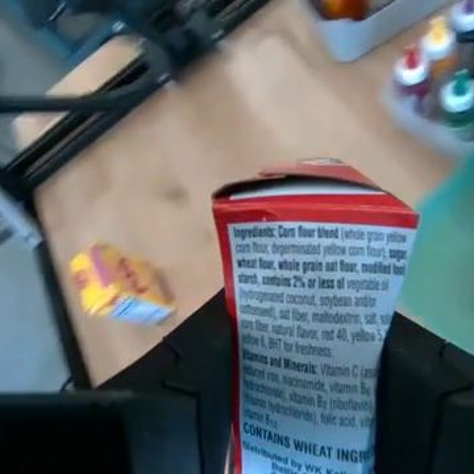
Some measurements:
Does the red carton located at (315, 231) have to move farther from or closer to the camera to get to the orange carton located at (116, 278)? farther
left or right: which way does the red carton located at (315, 231) go to reach the orange carton located at (116, 278)? left
Does the orange carton located at (116, 278) have a width smaller than 0.1m? Answer yes or no. yes
